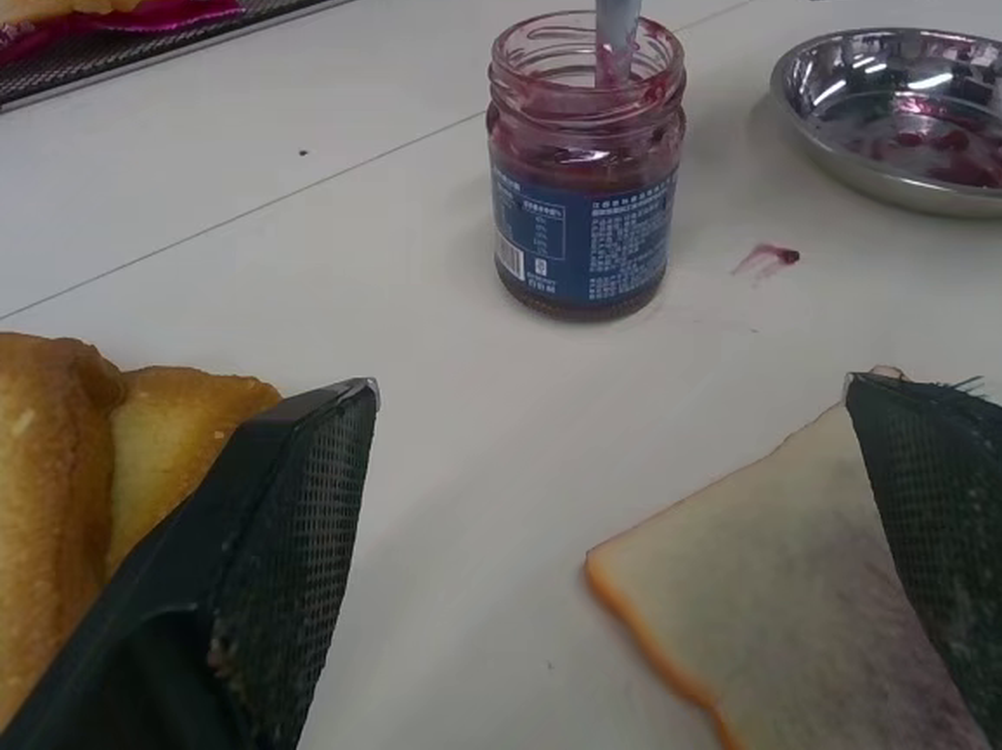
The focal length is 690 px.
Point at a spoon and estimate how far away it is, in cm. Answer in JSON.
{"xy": [616, 2], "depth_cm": 18.1}
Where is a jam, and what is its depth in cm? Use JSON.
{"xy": [585, 141], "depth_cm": 17.5}
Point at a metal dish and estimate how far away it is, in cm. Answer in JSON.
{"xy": [943, 94], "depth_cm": 30.7}
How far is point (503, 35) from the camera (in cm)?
18.5
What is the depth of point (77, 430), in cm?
15.0
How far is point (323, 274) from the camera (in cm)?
23.9
